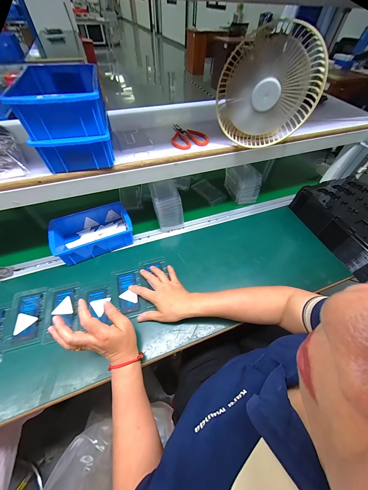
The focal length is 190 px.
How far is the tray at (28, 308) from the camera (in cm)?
41.8
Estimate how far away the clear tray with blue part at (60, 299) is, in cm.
43.1
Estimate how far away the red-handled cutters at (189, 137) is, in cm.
47.1
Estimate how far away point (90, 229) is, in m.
0.501
